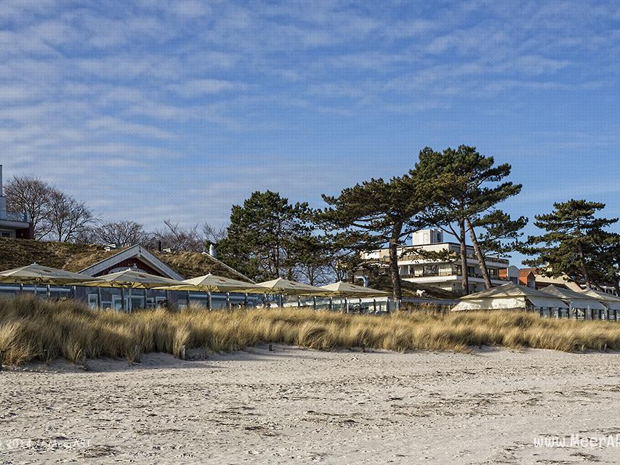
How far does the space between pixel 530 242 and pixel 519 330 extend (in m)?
34.6

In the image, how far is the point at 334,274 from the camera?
64.4 m

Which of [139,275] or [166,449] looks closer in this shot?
[166,449]

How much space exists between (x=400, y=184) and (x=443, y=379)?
1012 inches

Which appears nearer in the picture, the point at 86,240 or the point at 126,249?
the point at 126,249

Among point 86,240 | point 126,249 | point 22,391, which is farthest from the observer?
point 86,240

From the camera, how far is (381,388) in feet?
41.2

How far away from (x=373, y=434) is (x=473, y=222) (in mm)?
41544

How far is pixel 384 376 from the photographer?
46.5 ft

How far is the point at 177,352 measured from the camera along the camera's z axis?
46.8ft

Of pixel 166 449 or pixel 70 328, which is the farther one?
pixel 70 328

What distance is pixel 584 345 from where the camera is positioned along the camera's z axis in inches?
908

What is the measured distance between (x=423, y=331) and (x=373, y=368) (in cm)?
457

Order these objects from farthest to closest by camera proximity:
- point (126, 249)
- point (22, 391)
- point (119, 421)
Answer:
point (126, 249), point (22, 391), point (119, 421)

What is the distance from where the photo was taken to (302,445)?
26.4 feet

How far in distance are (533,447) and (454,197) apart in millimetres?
38839

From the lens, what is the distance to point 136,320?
15.7 metres

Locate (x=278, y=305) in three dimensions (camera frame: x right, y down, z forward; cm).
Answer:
(-136, 311, 3391)

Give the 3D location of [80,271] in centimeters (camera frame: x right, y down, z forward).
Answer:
(-993, 168, 3463)

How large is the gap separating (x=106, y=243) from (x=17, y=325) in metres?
60.5

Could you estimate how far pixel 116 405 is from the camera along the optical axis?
31.9 ft

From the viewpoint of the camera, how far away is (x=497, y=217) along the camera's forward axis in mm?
48388

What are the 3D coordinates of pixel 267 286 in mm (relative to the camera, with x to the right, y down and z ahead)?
(-1567, 2015, 29644)
